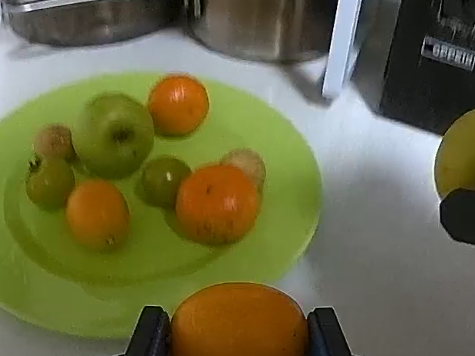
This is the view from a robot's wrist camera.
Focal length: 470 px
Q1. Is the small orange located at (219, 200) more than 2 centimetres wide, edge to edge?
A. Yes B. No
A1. A

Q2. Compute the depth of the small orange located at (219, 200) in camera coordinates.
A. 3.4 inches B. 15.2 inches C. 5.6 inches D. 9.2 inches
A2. D

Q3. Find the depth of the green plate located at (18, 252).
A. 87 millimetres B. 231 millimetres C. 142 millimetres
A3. B

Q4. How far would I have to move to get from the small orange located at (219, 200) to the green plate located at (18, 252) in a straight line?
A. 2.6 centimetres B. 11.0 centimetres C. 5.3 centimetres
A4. B

